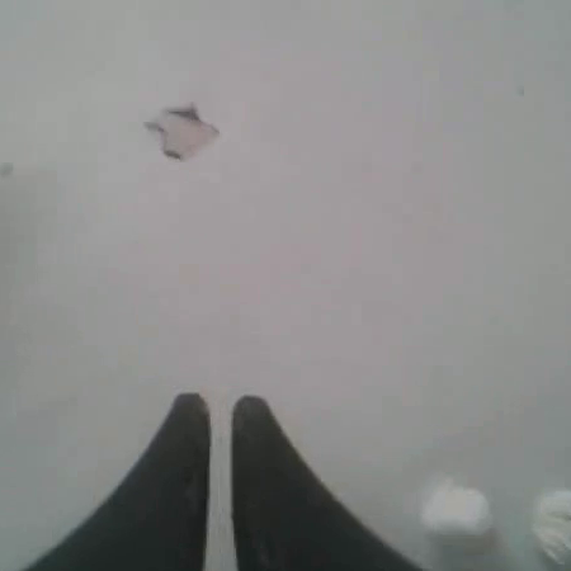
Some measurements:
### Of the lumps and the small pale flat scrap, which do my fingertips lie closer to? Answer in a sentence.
The lumps sits closer.

